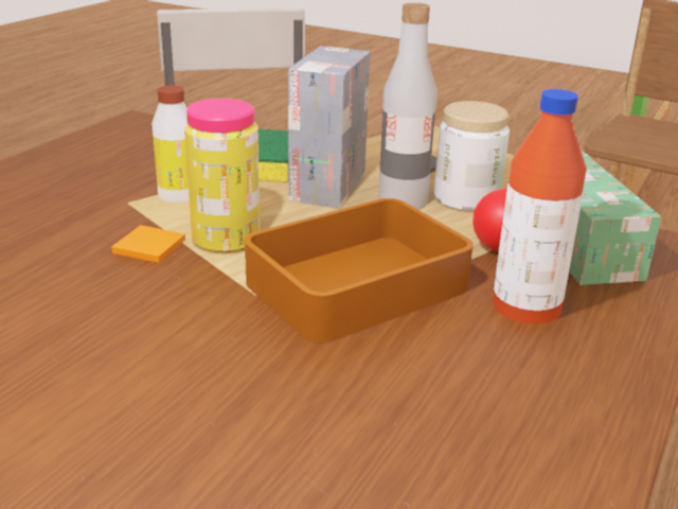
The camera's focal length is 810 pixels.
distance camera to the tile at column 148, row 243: 85.4 cm
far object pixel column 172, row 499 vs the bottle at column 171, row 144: The bottle at column 171, row 144
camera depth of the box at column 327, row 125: 91.7 cm
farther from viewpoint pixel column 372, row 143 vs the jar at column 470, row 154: Pixel column 372, row 143
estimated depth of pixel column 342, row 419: 62.3 cm
